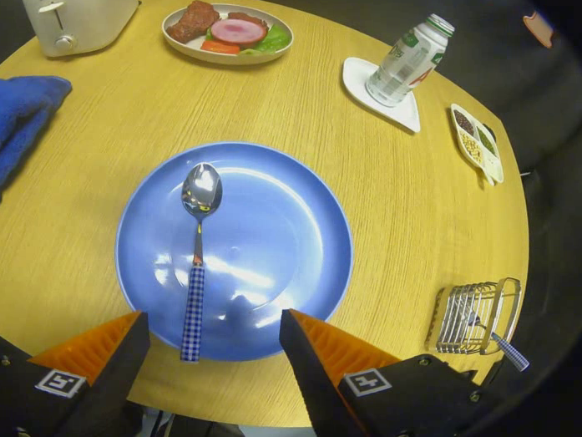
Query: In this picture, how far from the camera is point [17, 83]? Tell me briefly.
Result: 15.1cm.
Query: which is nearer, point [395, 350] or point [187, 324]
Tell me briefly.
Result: Pretty sure it's point [187, 324].
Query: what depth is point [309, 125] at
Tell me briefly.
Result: It's 32.3cm away.
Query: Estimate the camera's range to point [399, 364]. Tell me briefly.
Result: 8.9cm from the camera.
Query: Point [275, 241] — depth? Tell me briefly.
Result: Estimated at 25.3cm.
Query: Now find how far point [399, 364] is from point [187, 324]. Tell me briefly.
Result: That's roughly 15.4cm.
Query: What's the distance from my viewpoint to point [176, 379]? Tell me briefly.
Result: I'd say 19.3cm.
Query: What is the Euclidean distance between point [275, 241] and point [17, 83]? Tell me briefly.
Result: ~36.3cm
